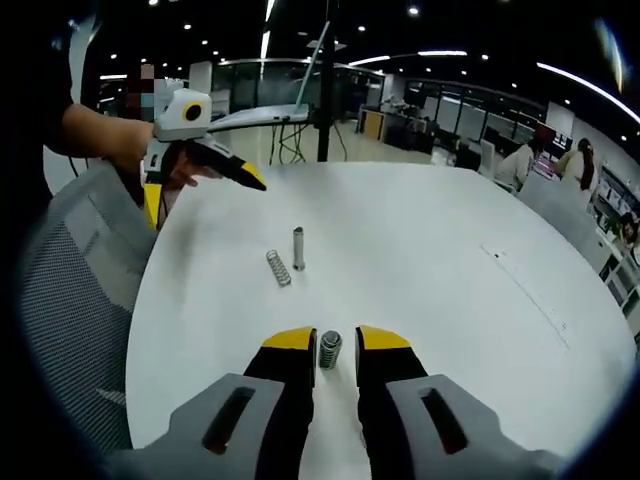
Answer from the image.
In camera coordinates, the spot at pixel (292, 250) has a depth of 29 cm.
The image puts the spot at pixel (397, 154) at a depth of 391 cm.
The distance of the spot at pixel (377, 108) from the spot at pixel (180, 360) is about 596 cm.
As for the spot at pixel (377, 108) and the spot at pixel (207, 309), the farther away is the spot at pixel (377, 108).
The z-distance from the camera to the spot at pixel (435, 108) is 444 cm.
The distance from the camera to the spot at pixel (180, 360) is 14 cm.
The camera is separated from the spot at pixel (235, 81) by 384 cm.
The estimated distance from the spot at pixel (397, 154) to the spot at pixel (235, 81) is 429 cm.
